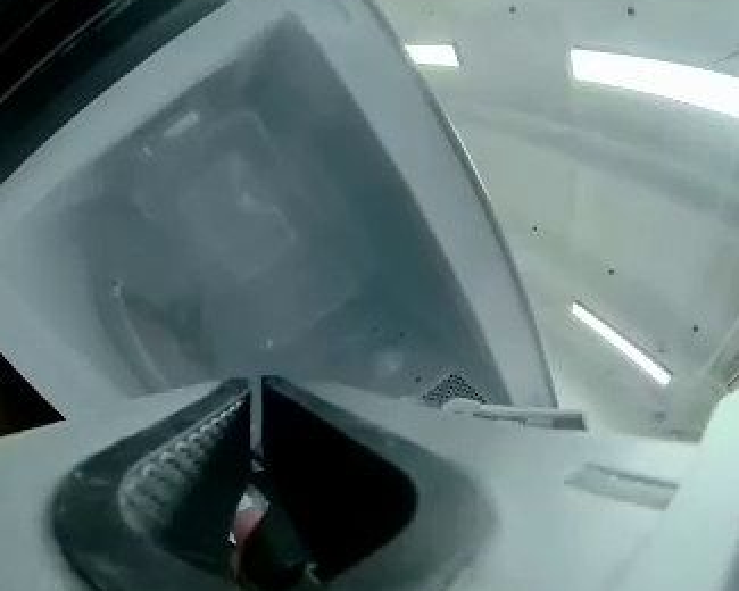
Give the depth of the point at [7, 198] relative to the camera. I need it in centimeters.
~8.3 cm

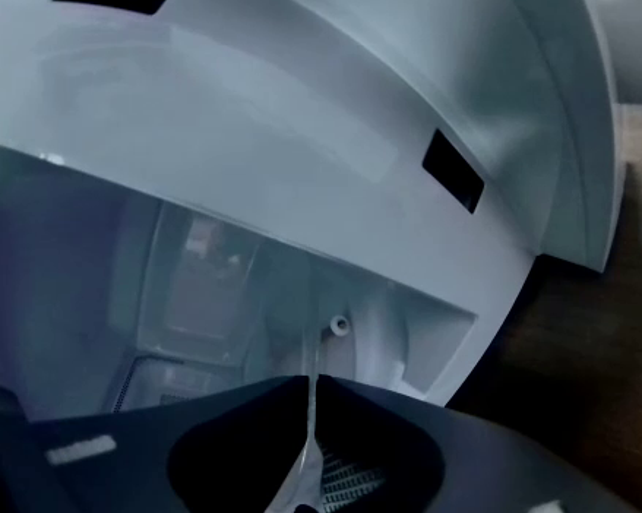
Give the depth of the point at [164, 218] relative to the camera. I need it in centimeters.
~23.6 cm

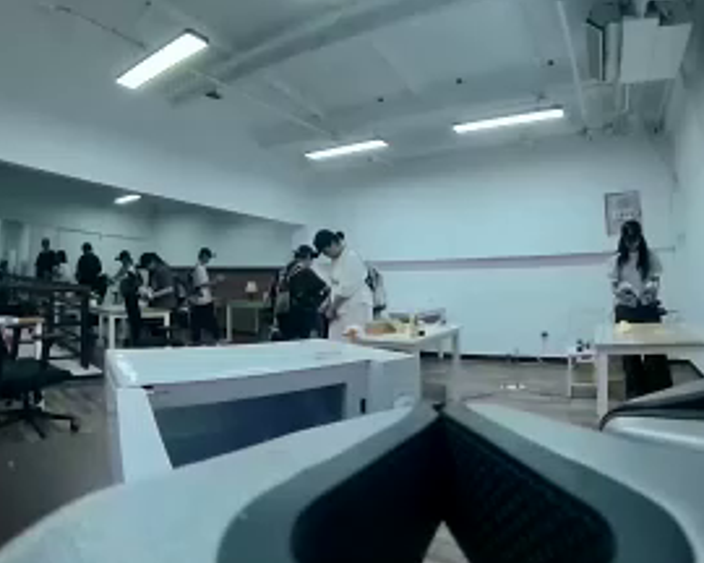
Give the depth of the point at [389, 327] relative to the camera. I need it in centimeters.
~292.7 cm

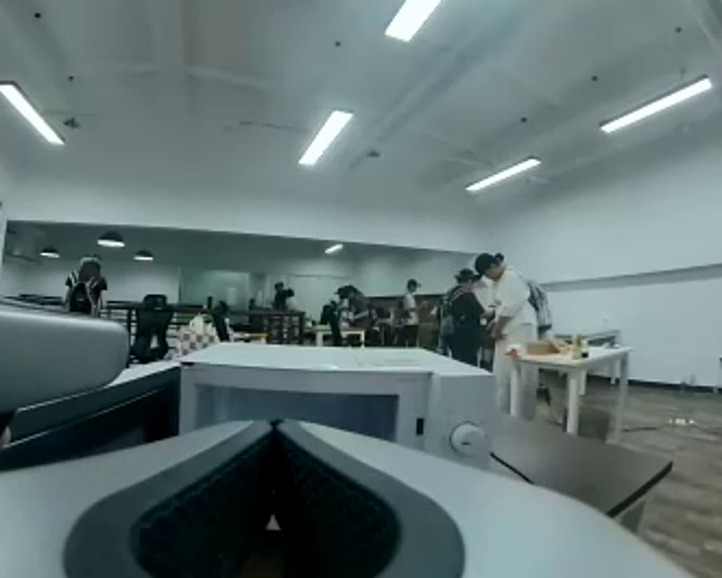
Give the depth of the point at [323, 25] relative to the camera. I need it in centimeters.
~261.8 cm

